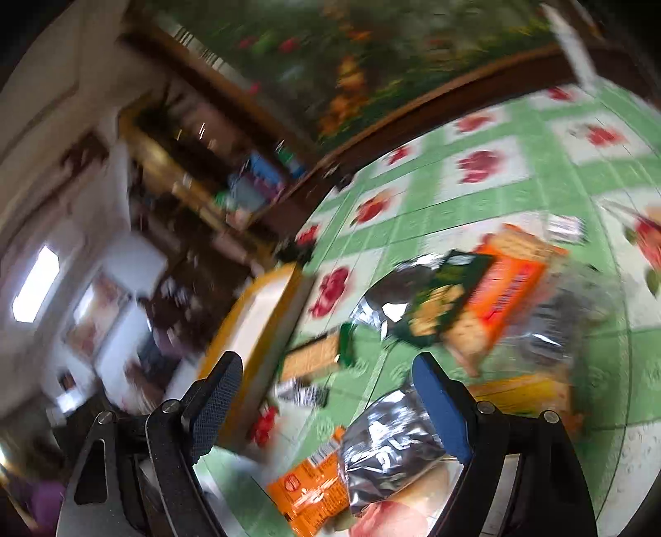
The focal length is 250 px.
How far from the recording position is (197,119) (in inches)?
72.91

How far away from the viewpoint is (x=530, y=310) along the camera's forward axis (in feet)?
0.385

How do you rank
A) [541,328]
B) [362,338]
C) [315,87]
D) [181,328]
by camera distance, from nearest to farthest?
1. [541,328]
2. [362,338]
3. [315,87]
4. [181,328]

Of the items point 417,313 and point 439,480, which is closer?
point 439,480

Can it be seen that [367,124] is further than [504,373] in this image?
Yes

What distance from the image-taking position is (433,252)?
257mm

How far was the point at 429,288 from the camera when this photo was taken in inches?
7.43

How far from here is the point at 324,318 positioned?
0.327 metres

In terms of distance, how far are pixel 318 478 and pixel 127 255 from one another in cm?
543.2

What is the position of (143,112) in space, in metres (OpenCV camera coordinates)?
(-1.861, -1.755, 1.597)

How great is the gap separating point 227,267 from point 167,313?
3.971 ft

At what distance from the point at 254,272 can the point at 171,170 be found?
202.4 cm

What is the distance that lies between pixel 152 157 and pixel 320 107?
177.3 centimetres

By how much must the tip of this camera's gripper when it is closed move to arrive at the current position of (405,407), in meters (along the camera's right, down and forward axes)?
(0.045, 0.036, 0.003)

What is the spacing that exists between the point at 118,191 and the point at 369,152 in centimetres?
408.0

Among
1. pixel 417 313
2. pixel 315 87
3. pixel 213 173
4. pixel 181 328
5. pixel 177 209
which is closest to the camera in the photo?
pixel 417 313

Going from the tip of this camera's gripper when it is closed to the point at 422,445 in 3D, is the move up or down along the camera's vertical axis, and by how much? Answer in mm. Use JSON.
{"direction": "down", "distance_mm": 52}

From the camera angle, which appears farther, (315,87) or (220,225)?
(220,225)

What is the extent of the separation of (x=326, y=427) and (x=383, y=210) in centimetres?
33.4

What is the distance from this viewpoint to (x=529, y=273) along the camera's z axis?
0.443ft

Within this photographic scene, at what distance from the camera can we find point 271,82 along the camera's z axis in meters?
1.111

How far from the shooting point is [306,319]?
0.358 m

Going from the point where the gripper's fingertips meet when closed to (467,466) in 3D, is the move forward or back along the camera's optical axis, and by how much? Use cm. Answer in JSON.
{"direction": "back", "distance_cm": 7.7}

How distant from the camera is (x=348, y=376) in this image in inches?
9.25

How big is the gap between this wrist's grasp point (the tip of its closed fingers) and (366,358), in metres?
0.116

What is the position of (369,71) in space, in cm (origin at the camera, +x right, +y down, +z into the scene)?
(20.9, -103.9, 89.3)

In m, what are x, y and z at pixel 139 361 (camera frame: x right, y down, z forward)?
(-3.358, 1.377, 3.501)
